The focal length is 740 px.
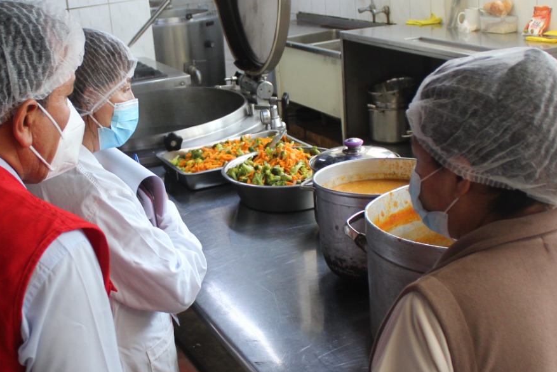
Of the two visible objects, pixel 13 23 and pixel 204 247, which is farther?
pixel 204 247

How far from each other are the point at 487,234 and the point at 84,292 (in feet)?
1.85

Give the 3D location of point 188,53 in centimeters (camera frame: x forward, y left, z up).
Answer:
(659, 82, 119)

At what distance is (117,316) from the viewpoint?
1701 millimetres

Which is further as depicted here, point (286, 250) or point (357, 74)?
point (357, 74)

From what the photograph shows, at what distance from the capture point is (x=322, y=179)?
201cm

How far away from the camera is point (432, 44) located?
15.7ft

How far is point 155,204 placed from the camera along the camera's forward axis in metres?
1.87

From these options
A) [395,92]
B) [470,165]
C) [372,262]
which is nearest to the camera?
[470,165]

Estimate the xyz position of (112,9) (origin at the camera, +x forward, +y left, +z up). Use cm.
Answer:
(430, 99, 105)

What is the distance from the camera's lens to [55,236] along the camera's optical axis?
1.03 metres

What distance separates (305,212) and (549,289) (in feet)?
4.84

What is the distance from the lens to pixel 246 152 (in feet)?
9.10

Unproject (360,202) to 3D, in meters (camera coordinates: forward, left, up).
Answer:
(1.78, -0.19, -0.04)

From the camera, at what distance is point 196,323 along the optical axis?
3.09 m

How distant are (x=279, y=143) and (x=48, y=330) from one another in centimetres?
175

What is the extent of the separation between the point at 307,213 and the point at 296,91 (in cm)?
389

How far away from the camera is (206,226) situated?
93.2 inches

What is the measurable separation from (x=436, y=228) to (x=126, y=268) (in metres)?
0.74

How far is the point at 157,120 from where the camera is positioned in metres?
3.50

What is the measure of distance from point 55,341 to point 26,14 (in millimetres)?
537

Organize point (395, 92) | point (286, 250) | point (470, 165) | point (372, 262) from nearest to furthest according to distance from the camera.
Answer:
point (470, 165) < point (372, 262) < point (286, 250) < point (395, 92)
